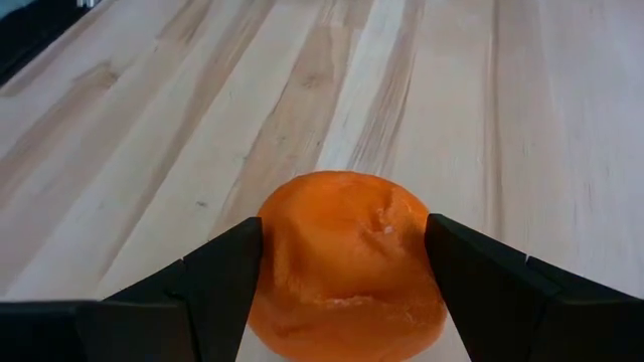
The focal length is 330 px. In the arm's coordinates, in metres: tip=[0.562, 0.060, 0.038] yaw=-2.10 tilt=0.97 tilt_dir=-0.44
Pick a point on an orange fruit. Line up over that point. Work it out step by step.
Orange fruit: at (349, 306)
Spot straight below the gripper: (352, 235)
Error right in the image ≈ -0.002 m
Error up in the image ≈ -0.022 m
Image right, in the arm's axes = (cos(yaw), sin(yaw)) = (cos(-2.10), sin(-2.10)) = (-0.505, -0.863)
Image up, in the arm's axes = (-sin(yaw), cos(yaw)) = (0.863, -0.505)
Move = error right × image right + error up × image up = -0.002 × (-0.505, -0.863) + (-0.022) × (0.863, -0.505) = (-0.018, 0.013) m
New position = tip + move = (0.562, 0.060) + (-0.018, 0.013) = (0.544, 0.073) m
Length of the move = √((-0.018)² + 0.013²) = 0.022 m
Lined up before moving (within 0.02 m)? 0.022 ≥ 0.02, so no
